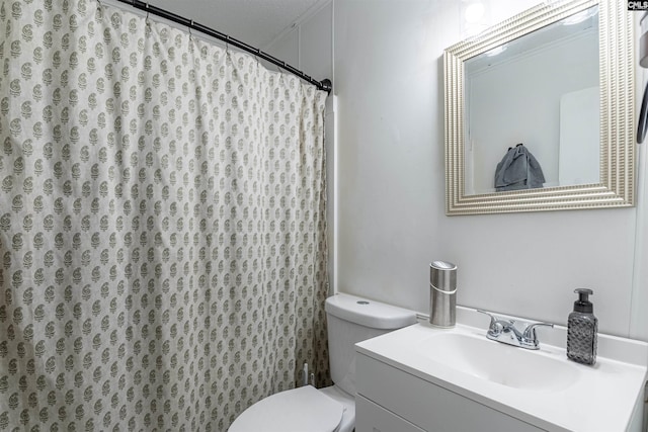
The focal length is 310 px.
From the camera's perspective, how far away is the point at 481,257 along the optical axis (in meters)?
1.10

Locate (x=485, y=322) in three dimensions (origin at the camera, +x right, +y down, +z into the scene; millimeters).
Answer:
(556, 366, 1062)

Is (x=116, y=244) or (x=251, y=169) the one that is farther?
(x=251, y=169)

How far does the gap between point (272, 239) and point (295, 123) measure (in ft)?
2.05

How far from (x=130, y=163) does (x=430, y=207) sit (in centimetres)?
117

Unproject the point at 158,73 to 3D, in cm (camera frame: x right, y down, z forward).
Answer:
(-64, -55, 119)

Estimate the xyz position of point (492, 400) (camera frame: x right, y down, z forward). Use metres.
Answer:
(0.35, 0.39, 0.65)

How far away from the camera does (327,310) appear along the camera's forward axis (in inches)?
58.1

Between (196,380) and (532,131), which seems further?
(196,380)

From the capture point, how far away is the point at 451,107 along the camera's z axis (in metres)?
1.19

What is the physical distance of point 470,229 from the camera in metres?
1.14

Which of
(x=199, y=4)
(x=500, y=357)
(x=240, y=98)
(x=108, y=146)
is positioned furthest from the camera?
(x=199, y=4)

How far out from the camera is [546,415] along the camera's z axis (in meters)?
0.59

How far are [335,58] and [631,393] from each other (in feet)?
5.83

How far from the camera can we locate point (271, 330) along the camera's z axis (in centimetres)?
154

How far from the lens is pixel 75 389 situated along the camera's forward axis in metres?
1.04

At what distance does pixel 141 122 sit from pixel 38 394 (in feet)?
3.18

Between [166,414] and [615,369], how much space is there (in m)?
1.46

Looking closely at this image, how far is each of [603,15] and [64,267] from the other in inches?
71.0

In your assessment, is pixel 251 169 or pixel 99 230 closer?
pixel 99 230

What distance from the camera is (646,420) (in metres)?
0.77

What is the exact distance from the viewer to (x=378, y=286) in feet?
4.87

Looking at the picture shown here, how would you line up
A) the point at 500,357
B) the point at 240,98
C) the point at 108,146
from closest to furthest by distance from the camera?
the point at 500,357 < the point at 108,146 < the point at 240,98
